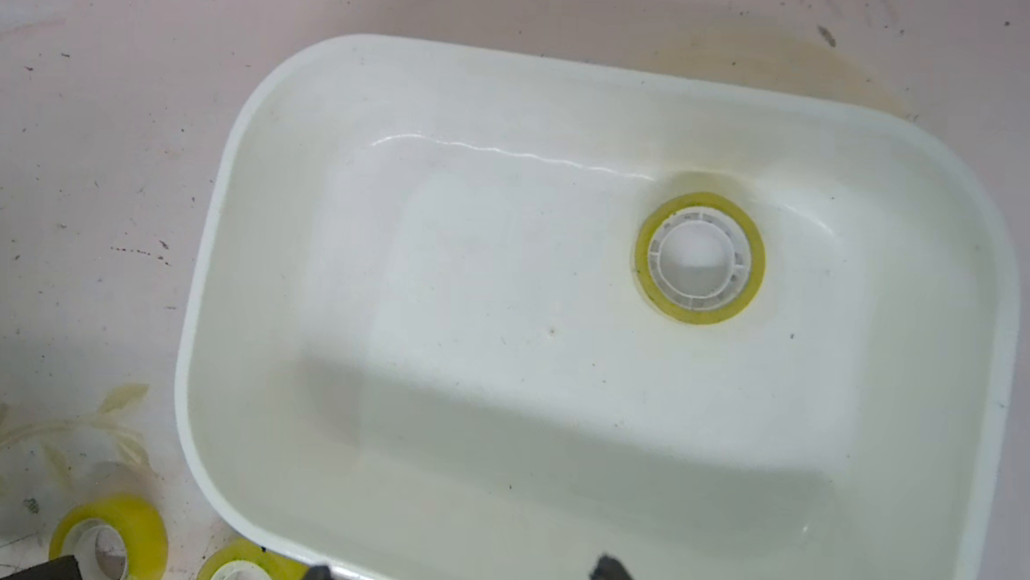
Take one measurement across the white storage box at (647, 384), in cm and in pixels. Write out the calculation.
True span ≈ 25.9 cm
Opposite edges: (189, 296), (999, 453)
Span in the image = √((999 − 189)² + (453 − 296)²) = 825 px
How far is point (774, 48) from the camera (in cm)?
24.5
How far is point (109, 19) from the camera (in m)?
0.310
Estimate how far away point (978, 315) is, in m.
0.180
